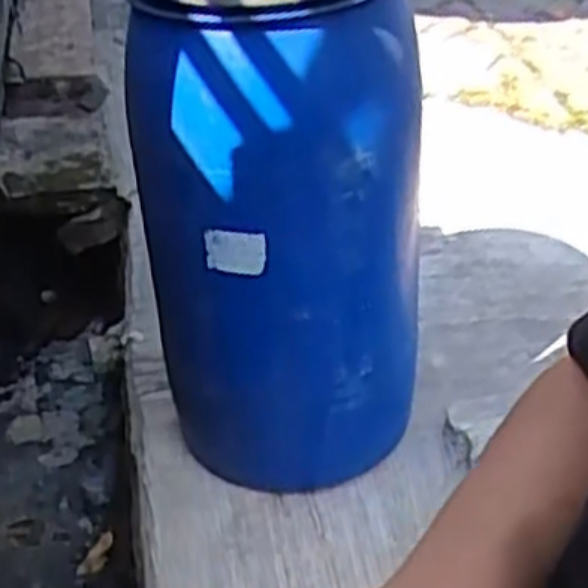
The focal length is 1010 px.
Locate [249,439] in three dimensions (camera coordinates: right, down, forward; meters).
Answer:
(-0.079, 0.253, 1.751)

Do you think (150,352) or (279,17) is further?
(150,352)

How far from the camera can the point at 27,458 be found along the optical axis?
246.8 centimetres

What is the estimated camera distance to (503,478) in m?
0.427

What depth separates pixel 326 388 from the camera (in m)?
1.727

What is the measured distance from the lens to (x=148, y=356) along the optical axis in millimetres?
2257

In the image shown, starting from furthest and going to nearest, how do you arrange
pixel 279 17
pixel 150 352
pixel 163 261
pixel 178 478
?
pixel 150 352
pixel 178 478
pixel 163 261
pixel 279 17

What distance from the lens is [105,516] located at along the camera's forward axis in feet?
7.741

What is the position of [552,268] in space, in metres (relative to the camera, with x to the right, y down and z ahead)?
(0.642, -0.061, 2.622)

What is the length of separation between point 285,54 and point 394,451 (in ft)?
2.796

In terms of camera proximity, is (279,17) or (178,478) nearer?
(279,17)

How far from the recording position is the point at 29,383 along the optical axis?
8.730 feet

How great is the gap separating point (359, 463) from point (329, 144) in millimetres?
684

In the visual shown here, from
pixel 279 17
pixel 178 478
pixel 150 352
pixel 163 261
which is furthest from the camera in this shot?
pixel 150 352

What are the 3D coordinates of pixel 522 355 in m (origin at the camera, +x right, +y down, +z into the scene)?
(0.497, 0.137, 2.281)

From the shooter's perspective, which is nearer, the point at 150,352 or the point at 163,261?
the point at 163,261

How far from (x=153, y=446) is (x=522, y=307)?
97.6cm

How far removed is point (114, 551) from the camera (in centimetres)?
223.1

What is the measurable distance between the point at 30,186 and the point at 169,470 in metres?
1.215

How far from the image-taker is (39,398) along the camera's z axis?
2.606 meters

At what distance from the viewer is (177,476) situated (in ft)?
6.401

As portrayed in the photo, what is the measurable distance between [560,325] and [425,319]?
1.042 ft

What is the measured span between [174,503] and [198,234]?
59.2 cm
